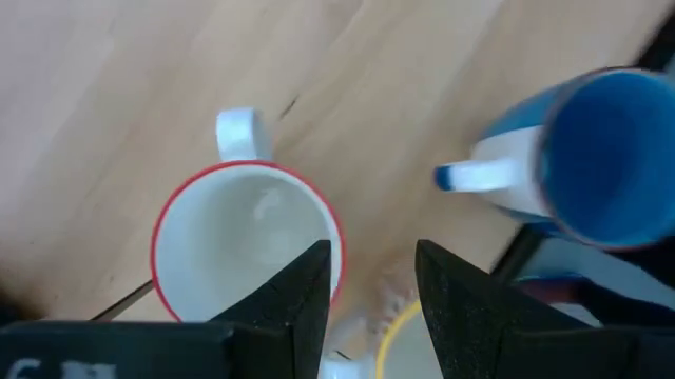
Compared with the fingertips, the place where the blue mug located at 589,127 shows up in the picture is higher.
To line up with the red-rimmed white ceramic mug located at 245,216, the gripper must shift left.
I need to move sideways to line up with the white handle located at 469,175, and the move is 58 mm to the right.
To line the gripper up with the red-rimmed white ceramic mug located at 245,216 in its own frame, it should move 81 mm to the left and 47 mm down.
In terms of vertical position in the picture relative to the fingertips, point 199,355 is further down.
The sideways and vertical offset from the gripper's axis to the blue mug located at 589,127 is 132 mm to the right and 25 mm up.
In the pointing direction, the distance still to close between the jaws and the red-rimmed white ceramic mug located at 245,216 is 135 mm.
